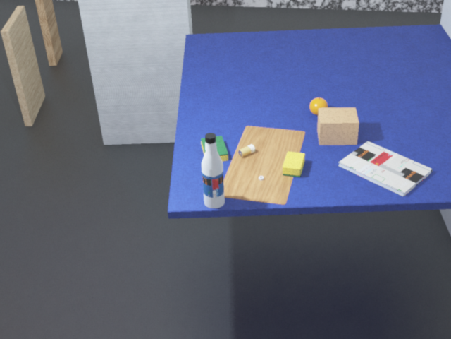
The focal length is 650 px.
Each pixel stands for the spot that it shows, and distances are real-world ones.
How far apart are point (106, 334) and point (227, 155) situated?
2.948 ft

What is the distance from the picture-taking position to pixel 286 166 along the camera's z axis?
1.972 m

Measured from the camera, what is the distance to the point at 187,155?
6.893 feet

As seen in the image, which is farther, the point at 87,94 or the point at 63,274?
the point at 87,94

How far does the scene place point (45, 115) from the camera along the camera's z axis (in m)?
3.780

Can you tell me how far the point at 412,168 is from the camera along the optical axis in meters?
1.975

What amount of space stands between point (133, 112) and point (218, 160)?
1.670 metres

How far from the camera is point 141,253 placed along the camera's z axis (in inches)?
110.20

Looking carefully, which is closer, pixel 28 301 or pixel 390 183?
pixel 390 183

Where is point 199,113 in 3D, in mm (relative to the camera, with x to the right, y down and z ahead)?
(-92, -200, 2313)

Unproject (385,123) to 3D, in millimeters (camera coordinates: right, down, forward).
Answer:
(547, -157, 2211)

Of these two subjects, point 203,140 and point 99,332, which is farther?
point 99,332

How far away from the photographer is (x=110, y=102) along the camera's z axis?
3343 mm

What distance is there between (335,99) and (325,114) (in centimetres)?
26.9

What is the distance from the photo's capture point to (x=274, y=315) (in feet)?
8.177

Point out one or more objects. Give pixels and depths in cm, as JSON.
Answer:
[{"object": "battery", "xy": [246, 150], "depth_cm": 207.0}, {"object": "sponge", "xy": [293, 164], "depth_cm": 197.7}]

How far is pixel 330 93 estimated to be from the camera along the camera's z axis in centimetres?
239.0

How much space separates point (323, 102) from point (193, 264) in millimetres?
932
